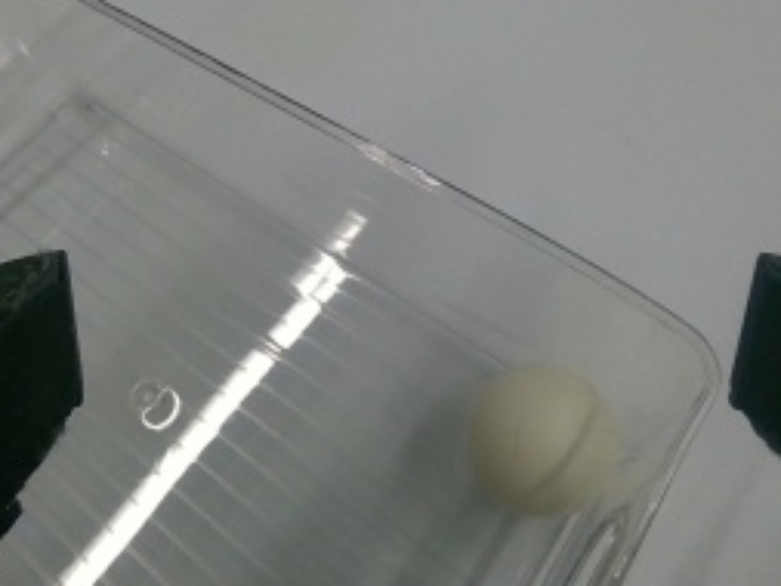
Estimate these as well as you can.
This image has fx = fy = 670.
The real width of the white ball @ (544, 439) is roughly 4 cm.
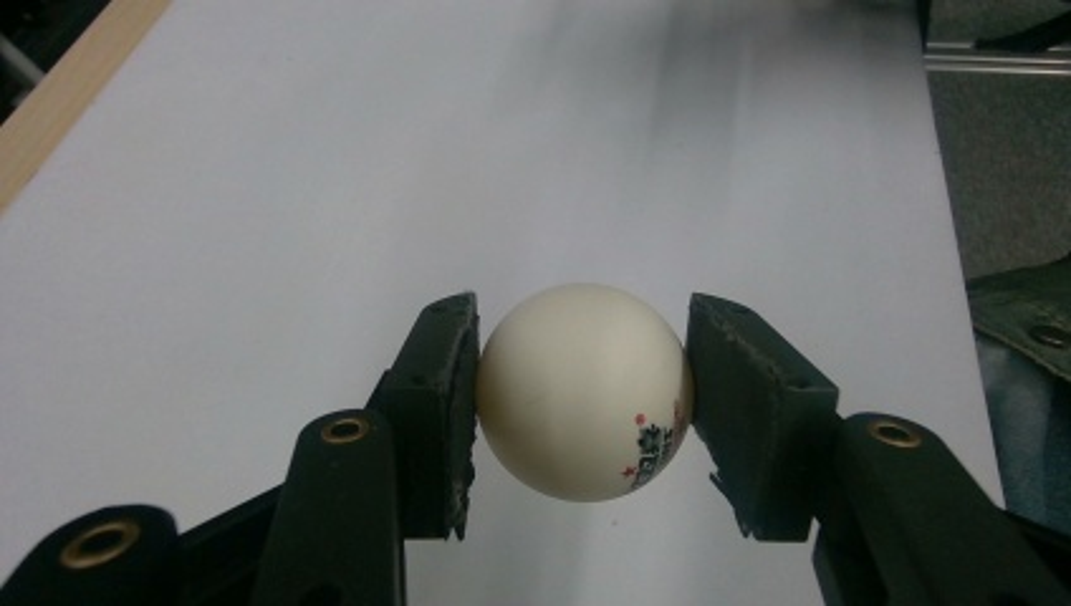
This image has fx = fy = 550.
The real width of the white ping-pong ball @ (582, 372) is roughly 3 cm.
